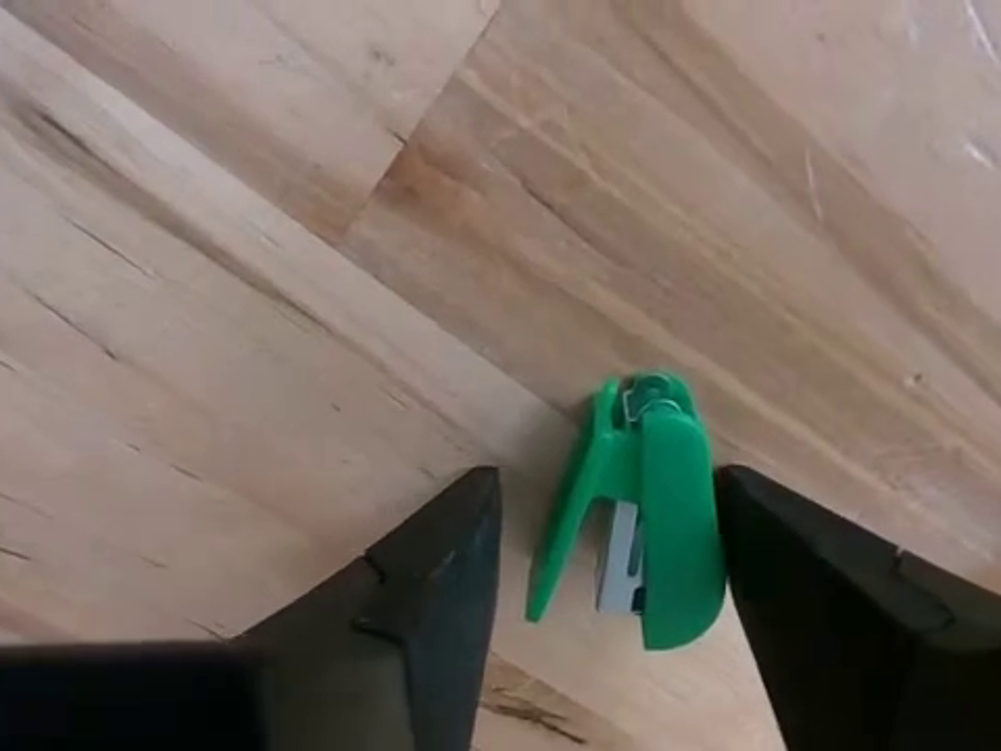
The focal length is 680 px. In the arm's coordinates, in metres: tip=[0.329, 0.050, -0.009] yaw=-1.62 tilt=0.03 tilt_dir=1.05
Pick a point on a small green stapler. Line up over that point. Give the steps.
Small green stapler: pixel (635, 512)
Spot straight below the gripper: (615, 492)
Error right in the picture ≈ 0.002 m
Error up in the picture ≈ 0.004 m
Picture right, in the arm's axes = (cos(yaw), sin(yaw)) = (cos(-1.62), sin(-1.62)) = (-0.049, -0.999)
Picture up, in the arm's axes = (-sin(yaw), cos(yaw)) = (0.999, -0.049)
Move = error right × picture right + error up × picture up = 0.002 × (-0.049, -0.999) + 0.004 × (0.999, -0.049) = (0.004, -0.002) m
Goal = tip + move = (0.329, 0.050) + (0.004, -0.002) = (0.333, 0.048) m
Length of the move = √(0.004² + (-0.002)²) = 0.004 m
Lined up to begin with (within 0.02 m)? 0.004 < 0.02, so yes
